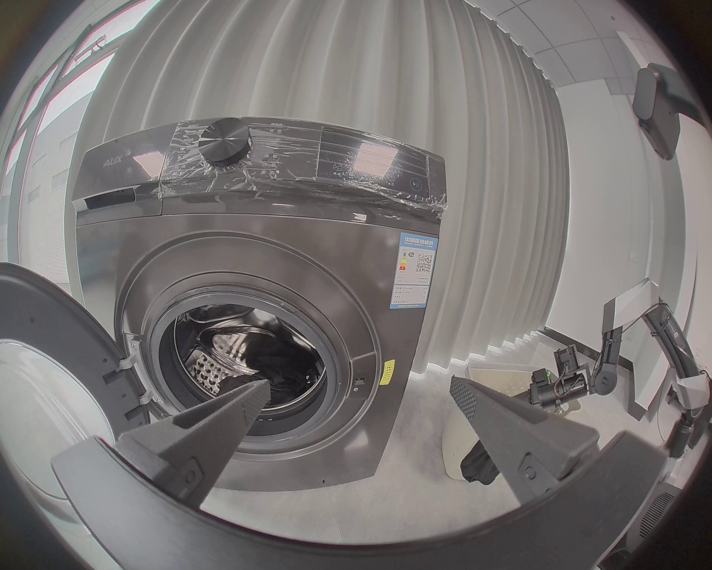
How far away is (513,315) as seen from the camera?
1158 millimetres

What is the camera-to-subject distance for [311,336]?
0.258 metres

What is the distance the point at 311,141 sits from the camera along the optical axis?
18.7 centimetres

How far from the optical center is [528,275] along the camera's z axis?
1128mm

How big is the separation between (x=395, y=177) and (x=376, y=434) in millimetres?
488

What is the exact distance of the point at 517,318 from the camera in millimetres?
1221

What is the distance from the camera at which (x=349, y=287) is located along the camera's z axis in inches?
9.87

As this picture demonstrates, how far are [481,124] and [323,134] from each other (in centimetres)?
103.5

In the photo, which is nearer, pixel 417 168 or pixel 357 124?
pixel 417 168

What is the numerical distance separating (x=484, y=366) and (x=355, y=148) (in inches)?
28.01

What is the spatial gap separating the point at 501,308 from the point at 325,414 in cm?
125.7

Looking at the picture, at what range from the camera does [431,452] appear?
0.531 meters

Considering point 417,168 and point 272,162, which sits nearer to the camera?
point 272,162

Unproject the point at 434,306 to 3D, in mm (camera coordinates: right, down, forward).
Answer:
(373, 105, 875)

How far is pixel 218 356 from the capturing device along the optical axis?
0.486 meters

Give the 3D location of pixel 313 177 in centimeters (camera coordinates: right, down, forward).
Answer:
(-4.6, -11.7, 19.3)

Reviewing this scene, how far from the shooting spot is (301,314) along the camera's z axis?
0.245m

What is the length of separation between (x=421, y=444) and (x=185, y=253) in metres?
0.874

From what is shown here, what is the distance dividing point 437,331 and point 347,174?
89.2 cm

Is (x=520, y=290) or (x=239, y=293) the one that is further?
(x=520, y=290)

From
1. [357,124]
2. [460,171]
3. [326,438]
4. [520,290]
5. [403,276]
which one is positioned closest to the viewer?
[403,276]

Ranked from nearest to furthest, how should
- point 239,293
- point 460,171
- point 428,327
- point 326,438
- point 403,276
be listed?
point 239,293 < point 403,276 < point 326,438 < point 460,171 < point 428,327

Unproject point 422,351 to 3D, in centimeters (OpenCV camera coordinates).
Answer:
(34.5, 34.7, 93.9)
